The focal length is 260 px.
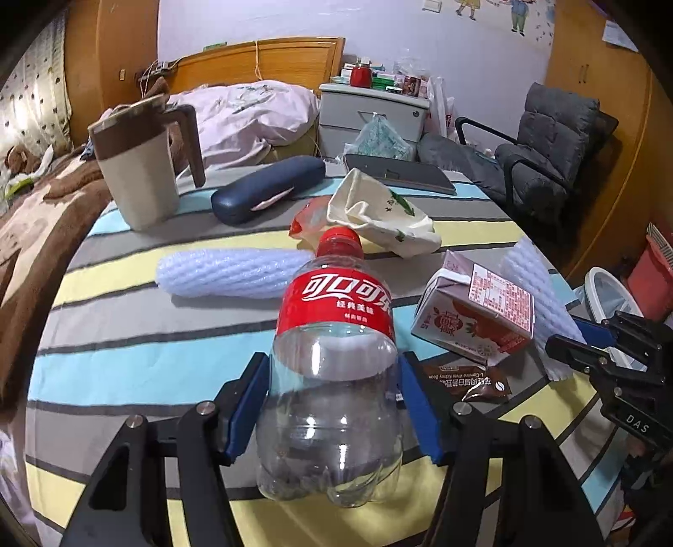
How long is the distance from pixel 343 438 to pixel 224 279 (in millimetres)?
124

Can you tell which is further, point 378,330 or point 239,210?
point 239,210

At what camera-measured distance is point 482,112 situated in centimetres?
89.5

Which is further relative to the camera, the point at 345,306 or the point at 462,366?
the point at 462,366

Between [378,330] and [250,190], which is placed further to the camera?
[250,190]

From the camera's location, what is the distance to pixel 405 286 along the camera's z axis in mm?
198

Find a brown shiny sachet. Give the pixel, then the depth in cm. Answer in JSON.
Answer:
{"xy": [467, 378], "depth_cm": 13.8}

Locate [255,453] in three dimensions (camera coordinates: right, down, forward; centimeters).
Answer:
(-4.1, 8.6, 11.3)

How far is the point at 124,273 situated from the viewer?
0.180 m

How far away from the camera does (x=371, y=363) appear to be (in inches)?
3.86

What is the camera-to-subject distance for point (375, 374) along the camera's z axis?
0.097 m

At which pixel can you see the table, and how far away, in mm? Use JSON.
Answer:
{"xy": [125, 336], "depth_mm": 142}

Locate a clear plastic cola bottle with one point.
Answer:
(336, 358)

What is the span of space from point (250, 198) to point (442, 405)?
0.746 feet

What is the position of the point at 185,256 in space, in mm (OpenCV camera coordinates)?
(-101, -23, 157)

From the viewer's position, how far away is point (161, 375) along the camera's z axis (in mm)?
131

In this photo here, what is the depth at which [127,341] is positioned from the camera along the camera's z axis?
140 mm

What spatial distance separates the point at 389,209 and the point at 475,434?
6.86 inches

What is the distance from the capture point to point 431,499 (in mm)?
98

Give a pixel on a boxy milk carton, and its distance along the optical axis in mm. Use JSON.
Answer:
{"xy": [475, 306], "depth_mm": 126}

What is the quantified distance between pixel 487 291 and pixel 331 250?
0.311 ft
